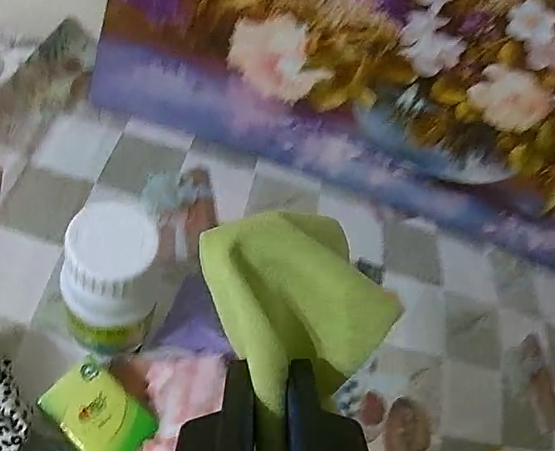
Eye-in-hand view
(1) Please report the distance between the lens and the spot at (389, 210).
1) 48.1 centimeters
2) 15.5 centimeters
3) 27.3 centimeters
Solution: 1
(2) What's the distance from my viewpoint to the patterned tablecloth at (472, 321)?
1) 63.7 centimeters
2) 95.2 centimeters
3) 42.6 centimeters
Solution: 3
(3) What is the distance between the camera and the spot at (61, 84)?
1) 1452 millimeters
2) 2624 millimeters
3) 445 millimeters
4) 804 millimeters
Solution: 3
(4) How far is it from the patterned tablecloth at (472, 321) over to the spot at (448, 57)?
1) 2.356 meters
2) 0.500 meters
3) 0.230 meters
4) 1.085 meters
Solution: 3
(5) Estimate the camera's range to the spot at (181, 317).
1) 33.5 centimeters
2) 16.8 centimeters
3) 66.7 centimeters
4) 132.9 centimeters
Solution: 1
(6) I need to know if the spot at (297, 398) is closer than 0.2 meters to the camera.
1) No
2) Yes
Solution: 2
